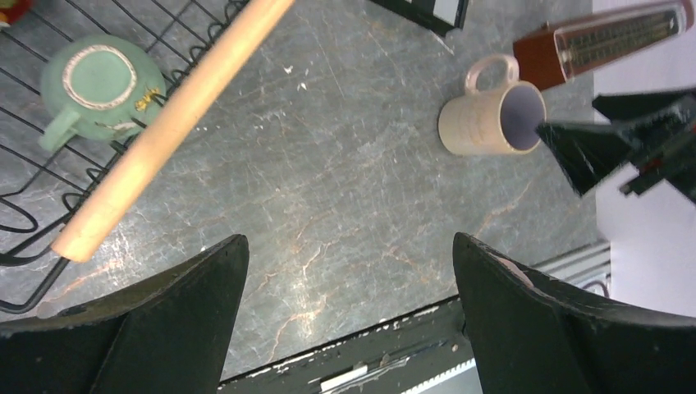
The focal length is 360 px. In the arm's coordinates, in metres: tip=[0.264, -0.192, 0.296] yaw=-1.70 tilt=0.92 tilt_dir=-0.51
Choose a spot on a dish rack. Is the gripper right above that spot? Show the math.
Dish rack: pixel (57, 178)
Going straight down, the gripper lands at: (242, 203)
Error right in the picture ≈ -0.169 m
Error up in the picture ≈ 0.029 m
Picture right, in the arm's axes = (cos(yaw), sin(yaw)) = (cos(-1.70), sin(-1.70)) = (-0.129, -0.992)
Picture up, in the arm's axes = (-sin(yaw), cos(yaw)) = (0.992, -0.129)
Move = error right * picture right + error up * picture up = -0.169 * (-0.129, -0.992) + 0.029 * (0.992, -0.129) = (0.051, 0.164) m
New position = tip + move = (0.264, -0.192) + (0.051, 0.164) = (0.315, -0.028) m
Length of the move = sqrt(0.051^2 + 0.164^2) = 0.172 m
Lined up (within 0.02 m)? 0.172 >= 0.02, so no
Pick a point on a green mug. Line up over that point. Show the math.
Green mug: pixel (103, 80)
Going straight down, the gripper lands at: (242, 203)
Error right in the picture ≈ -0.115 m
Error up in the picture ≈ 0.104 m
Picture right, in the arm's axes = (cos(yaw), sin(yaw)) = (cos(-1.70), sin(-1.70)) = (-0.129, -0.992)
Picture up, in the arm's axes = (-sin(yaw), cos(yaw)) = (0.992, -0.129)
Move = error right * picture right + error up * picture up = -0.115 * (-0.129, -0.992) + 0.104 * (0.992, -0.129) = (0.118, 0.101) m
New position = tip + move = (0.264, -0.192) + (0.118, 0.101) = (0.382, -0.091) m
Length of the move = sqrt(0.118^2 + 0.101^2) = 0.155 m
Already lined up (within 0.02 m)? 0.155 >= 0.02, so no
